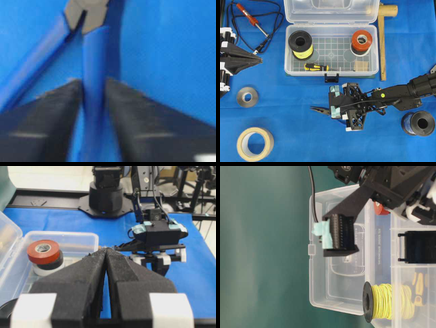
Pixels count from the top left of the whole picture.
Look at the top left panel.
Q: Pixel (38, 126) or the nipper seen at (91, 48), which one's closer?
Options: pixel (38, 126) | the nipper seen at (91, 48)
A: pixel (38, 126)
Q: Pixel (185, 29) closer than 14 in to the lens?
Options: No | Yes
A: Yes
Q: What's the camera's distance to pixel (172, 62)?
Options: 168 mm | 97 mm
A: 168 mm
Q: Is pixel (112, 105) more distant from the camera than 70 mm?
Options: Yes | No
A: Yes
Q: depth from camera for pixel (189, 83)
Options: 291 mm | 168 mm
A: 168 mm
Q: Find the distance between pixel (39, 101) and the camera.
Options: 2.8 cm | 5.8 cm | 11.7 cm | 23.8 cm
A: 11.7 cm
